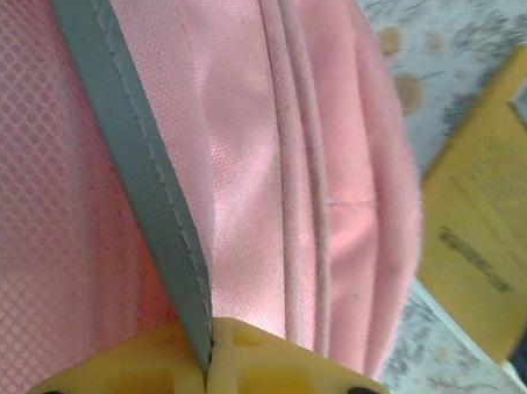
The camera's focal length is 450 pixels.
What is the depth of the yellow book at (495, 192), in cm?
34.3
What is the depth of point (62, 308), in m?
0.084
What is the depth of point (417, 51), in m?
0.329
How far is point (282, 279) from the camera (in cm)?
12.9
